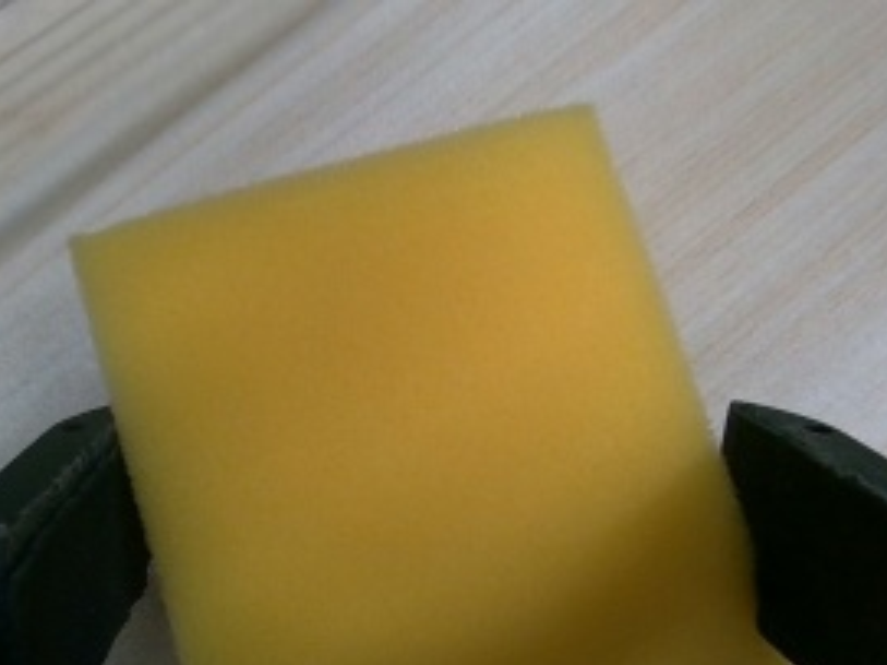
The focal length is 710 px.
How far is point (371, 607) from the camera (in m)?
0.07
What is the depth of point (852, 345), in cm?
12.4
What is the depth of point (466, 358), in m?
0.08
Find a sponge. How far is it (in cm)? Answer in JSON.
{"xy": [414, 443], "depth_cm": 7.8}
